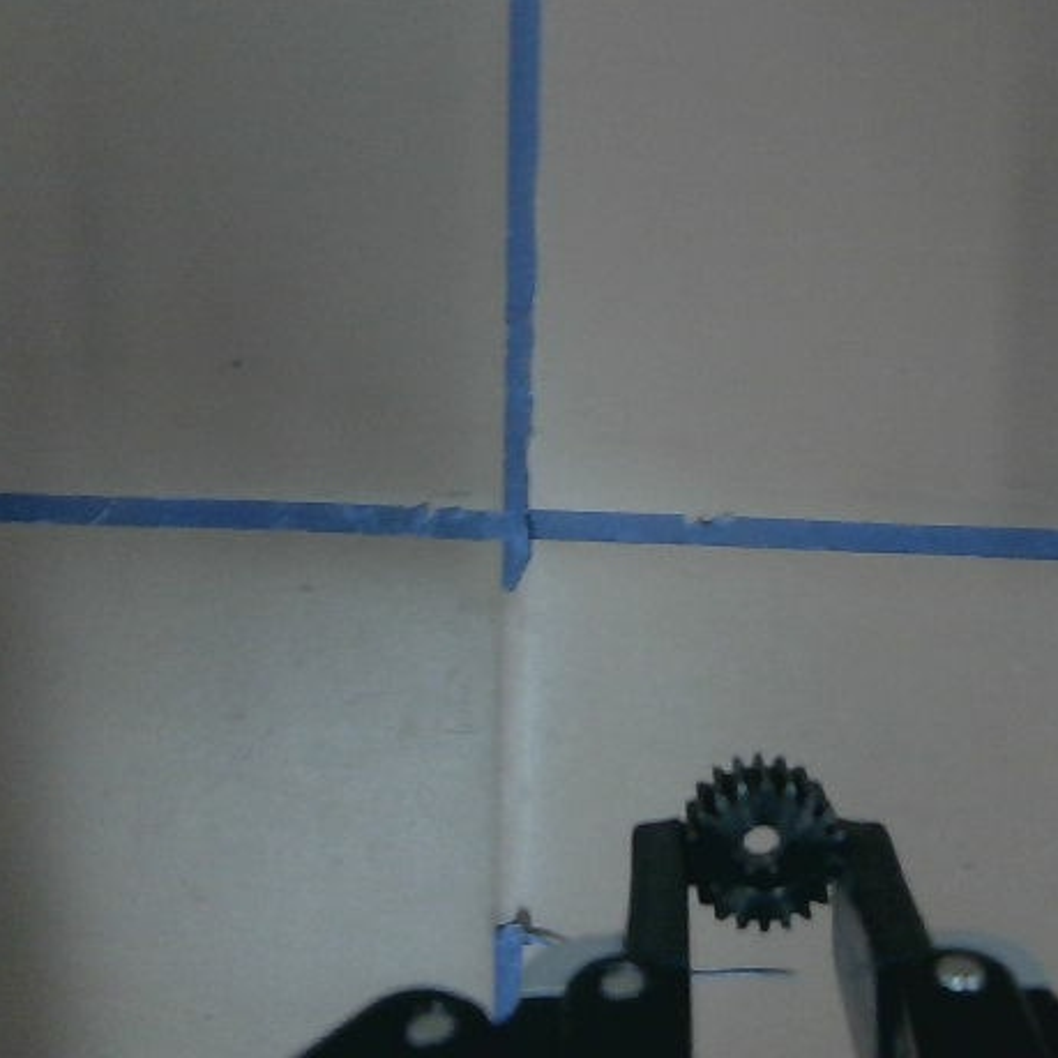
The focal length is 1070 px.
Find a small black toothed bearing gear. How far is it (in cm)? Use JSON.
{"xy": [754, 874], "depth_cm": 14.8}
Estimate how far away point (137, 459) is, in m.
0.356
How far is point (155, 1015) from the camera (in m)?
0.378
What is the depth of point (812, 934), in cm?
36.4
